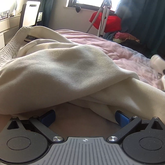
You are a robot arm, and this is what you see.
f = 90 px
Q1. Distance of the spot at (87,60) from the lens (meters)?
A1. 0.152 m

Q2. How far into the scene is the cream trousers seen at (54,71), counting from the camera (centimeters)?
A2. 11.6 cm

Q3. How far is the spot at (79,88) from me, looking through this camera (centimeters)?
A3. 12.1 cm

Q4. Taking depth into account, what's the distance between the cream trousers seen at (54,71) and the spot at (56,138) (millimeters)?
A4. 81 mm

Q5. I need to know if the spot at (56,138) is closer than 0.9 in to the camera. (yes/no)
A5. no

